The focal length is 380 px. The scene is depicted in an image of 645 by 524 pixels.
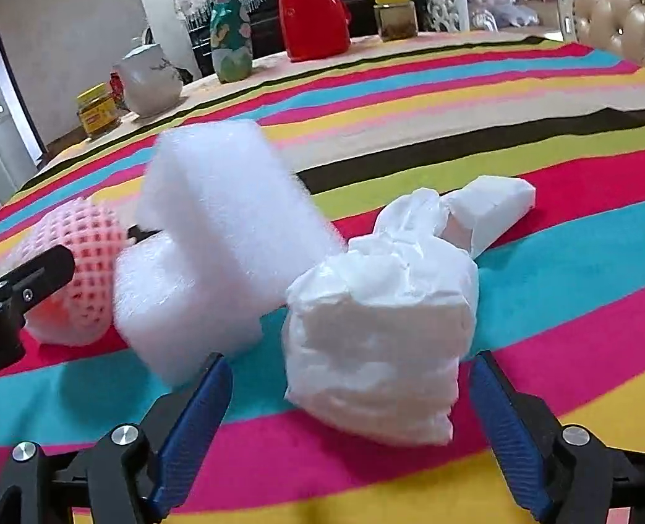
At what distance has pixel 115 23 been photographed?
260.3 centimetres

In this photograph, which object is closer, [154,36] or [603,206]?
[603,206]

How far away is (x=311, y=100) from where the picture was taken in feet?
1.577

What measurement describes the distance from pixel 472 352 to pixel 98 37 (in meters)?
3.937

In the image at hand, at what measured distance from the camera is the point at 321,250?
147mm

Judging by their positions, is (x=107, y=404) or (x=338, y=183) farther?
(x=338, y=183)

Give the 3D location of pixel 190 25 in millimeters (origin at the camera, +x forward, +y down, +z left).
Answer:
(1938, -1459, 846)

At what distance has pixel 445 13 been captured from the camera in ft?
6.454

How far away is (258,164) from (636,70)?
2.161 ft

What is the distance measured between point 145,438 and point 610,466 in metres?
0.105

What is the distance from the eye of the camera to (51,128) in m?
3.082

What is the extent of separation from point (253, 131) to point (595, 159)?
0.273m

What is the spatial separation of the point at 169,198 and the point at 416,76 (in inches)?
18.16

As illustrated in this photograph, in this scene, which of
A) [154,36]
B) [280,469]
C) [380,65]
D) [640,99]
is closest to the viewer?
[280,469]

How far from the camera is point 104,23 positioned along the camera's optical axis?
2581 mm

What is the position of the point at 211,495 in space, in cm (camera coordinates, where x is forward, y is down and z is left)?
(13.5, 9.8, 4.9)

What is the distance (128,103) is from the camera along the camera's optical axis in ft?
2.158

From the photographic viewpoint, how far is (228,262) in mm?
134

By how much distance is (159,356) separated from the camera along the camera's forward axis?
0.158 m

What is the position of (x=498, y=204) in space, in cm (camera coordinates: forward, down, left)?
(20.0, -3.3, -10.0)

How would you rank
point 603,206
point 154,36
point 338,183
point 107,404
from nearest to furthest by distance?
point 107,404, point 603,206, point 338,183, point 154,36

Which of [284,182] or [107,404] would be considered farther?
[107,404]

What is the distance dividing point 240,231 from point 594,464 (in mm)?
128
